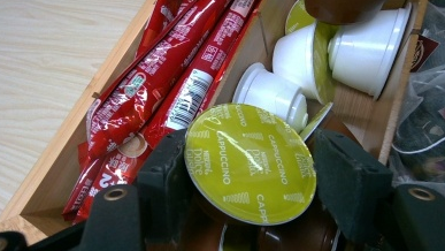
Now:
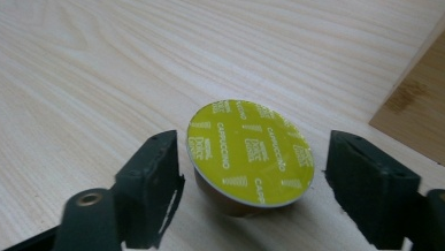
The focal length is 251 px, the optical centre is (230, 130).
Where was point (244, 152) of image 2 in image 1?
moved
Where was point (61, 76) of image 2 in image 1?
out of view
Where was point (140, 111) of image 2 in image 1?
out of view
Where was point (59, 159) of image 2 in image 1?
out of view
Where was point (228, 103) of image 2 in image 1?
moved
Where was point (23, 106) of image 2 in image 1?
out of view
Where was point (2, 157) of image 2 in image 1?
out of view
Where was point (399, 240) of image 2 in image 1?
on the gripper
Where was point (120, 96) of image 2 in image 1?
out of view
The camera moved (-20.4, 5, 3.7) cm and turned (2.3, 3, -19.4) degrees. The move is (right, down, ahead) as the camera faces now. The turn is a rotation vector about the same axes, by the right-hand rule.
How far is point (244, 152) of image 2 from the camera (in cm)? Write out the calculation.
Match in image 1: it moved, so can't triangulate
Depth by eye ≈ 8.0 cm
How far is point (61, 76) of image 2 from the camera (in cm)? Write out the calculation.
Match in image 1: out of view, so can't triangulate
Depth by eye ≈ 17.5 cm
